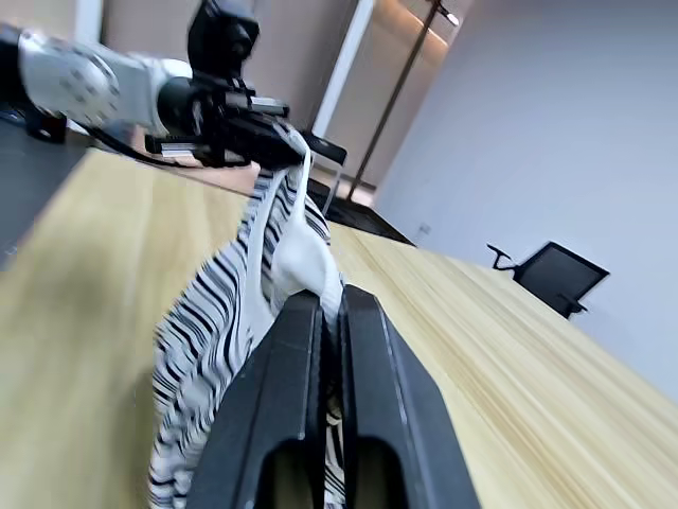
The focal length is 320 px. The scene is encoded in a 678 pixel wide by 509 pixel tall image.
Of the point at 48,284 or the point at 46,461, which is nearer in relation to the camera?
the point at 46,461

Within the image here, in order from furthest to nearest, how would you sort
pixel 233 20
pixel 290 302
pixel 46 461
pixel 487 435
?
pixel 487 435 > pixel 233 20 > pixel 46 461 > pixel 290 302

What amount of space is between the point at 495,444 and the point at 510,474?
0.110 ft

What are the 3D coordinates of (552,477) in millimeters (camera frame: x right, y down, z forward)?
(240, 224, 355)

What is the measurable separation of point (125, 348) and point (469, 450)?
349mm

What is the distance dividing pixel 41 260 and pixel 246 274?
0.305 meters

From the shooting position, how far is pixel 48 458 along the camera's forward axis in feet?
0.607

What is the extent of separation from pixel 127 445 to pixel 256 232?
6.77 inches

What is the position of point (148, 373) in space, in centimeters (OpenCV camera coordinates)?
(-15.4, 8.1, 26.5)

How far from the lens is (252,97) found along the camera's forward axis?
0.831ft

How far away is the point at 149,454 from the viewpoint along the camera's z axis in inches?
8.32

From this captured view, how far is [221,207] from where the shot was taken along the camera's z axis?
622 millimetres

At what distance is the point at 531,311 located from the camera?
97.7 centimetres

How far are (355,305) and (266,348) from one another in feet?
0.078

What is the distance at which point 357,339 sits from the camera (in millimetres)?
68

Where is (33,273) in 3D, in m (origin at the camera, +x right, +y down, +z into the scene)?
(-0.289, -0.003, 0.305)

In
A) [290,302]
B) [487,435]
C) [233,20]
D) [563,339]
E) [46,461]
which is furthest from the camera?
[563,339]

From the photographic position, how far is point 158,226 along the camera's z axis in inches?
18.20

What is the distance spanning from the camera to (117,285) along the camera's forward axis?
1.104ft

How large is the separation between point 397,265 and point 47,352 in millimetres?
668

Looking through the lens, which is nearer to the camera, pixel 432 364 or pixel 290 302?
pixel 290 302

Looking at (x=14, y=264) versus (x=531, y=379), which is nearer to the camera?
(x=14, y=264)

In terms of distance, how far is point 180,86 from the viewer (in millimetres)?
254
